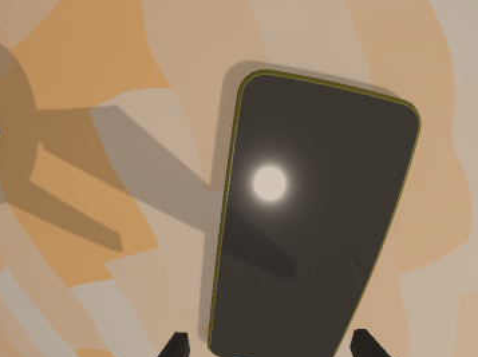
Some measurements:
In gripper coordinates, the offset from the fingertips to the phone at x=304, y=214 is 1.4 cm to the right, 4.2 cm up and 2.9 cm forward.
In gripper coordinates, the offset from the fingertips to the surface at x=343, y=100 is 2.6 cm to the right, 8.8 cm up and 2.7 cm forward.
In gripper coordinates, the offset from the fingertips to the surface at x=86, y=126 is 8.0 cm to the left, 8.0 cm up and 4.1 cm forward.
